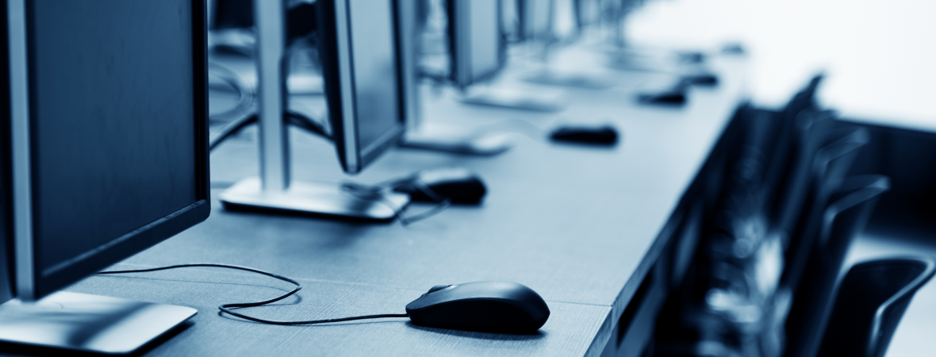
- How long is the black computer mouse located at x=481, y=307 from one end to the other? Tell me briefly.
- Around 0.11m long.
- Please determine how far apart the black computer mouse located at x=481, y=307 and the monitor stand located at x=313, y=200 are. Tell me briefly.
- Around 0.39m, point to point.
- Report the depth value at the monitor stand located at x=313, y=200. Tell me briefly.
- Roughly 1.40m from the viewpoint.
